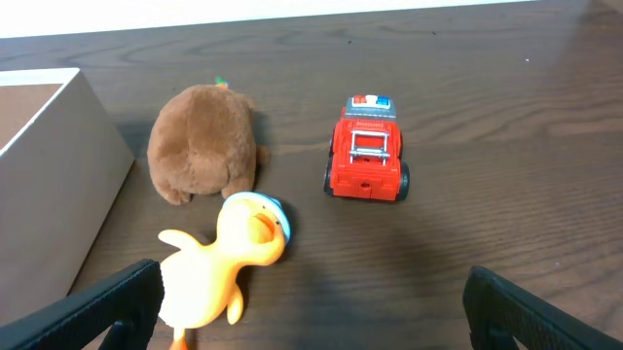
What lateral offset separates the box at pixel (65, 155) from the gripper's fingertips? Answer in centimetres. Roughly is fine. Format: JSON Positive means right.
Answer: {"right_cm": -18}
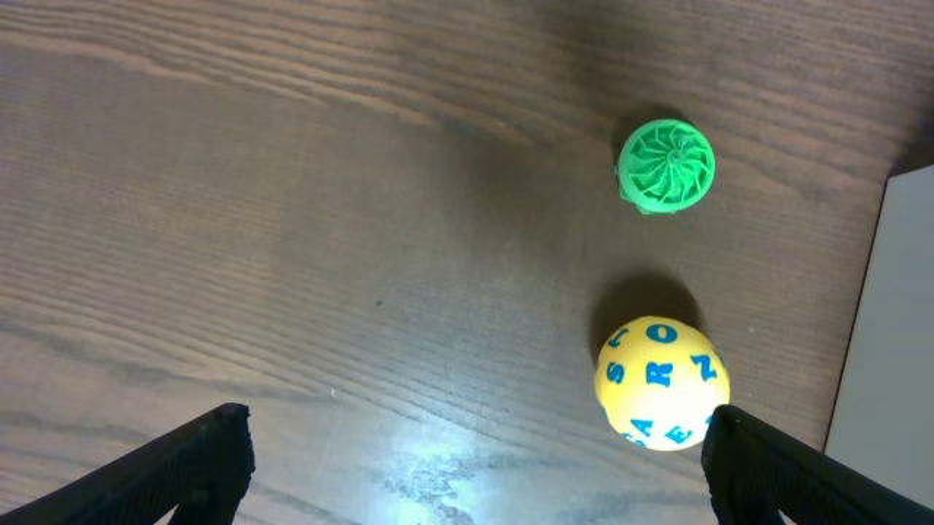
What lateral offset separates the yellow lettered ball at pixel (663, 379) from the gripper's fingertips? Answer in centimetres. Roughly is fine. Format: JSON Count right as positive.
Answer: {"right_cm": 9}
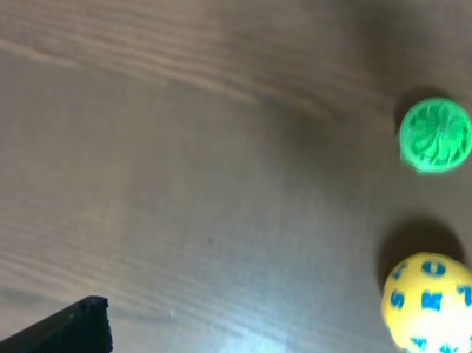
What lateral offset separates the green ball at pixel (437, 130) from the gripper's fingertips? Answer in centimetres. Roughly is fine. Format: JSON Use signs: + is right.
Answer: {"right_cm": 11}
